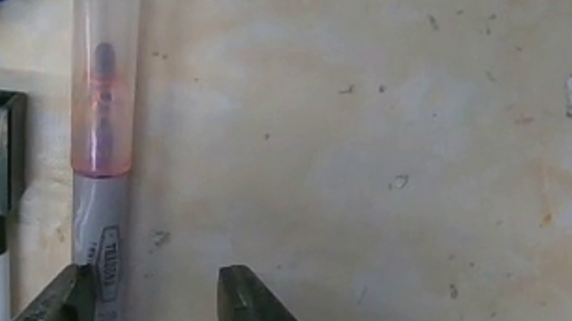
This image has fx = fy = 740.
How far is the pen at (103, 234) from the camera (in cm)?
15.7
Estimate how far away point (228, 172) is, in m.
0.153
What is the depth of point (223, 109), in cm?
14.9
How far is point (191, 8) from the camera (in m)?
0.143
